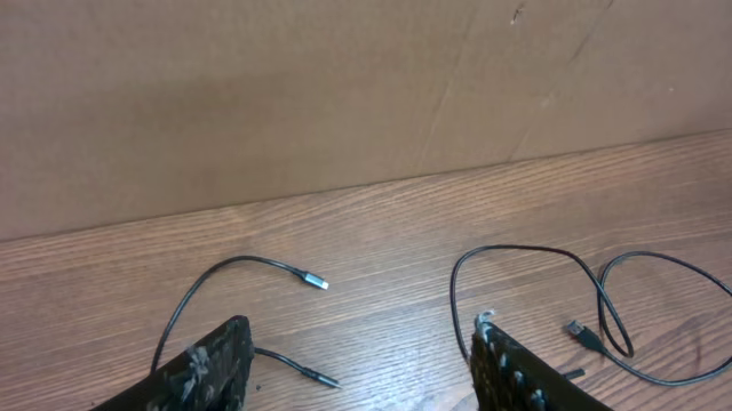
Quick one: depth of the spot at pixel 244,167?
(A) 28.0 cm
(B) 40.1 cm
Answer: (B)
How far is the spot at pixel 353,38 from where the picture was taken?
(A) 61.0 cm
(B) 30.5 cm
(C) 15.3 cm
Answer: (B)
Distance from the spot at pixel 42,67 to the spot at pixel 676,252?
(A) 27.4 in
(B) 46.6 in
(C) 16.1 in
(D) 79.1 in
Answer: (A)
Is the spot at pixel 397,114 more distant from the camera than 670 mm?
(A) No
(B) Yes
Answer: (A)
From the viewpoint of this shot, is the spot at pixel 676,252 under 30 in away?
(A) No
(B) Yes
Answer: (B)
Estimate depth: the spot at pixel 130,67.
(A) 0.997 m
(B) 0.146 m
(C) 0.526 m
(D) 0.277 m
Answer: (D)
